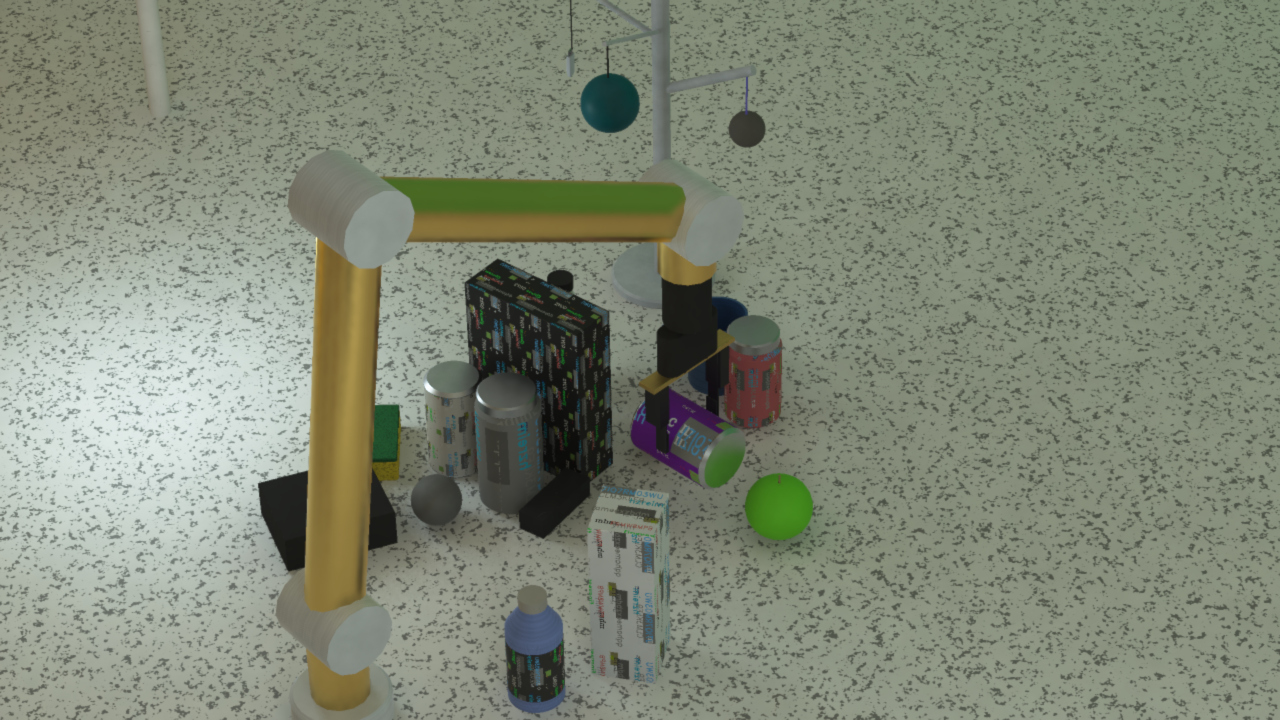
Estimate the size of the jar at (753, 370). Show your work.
Real size ≈ 13.0 cm
Opposite edges: (751, 427), (756, 315)
Size in the image = √((756 − 751)² + (427 − 315)²) = 112 px
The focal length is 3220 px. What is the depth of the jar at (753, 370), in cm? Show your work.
Distance = focal length × real size ÷ size in the image = 3220 × 13.0 ÷ 112 = 373.8 cm
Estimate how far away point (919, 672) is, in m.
3.36
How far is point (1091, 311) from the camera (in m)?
3.84
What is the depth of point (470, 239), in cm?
307.0
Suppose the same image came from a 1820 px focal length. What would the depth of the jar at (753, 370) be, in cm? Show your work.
Distance = focal length × real size ÷ size in the image = 1820 × 13.0 ÷ 112 = 211.2 cm
